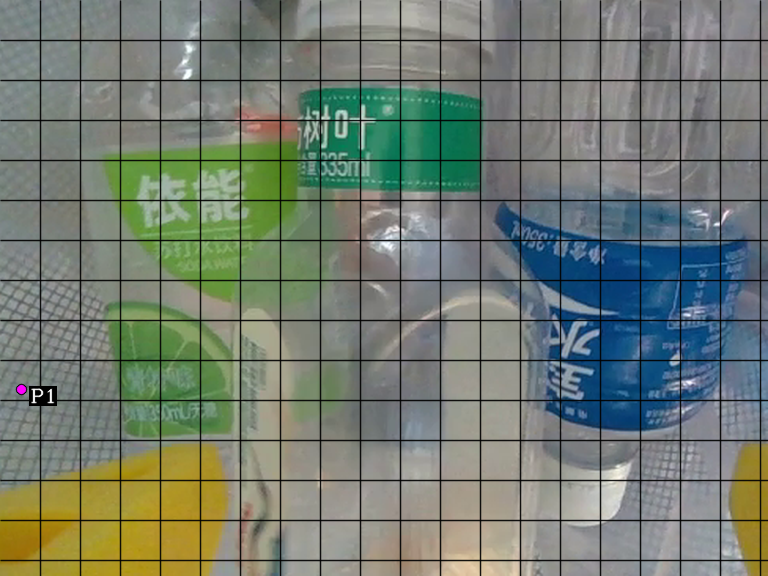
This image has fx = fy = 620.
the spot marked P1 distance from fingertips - 281 mm
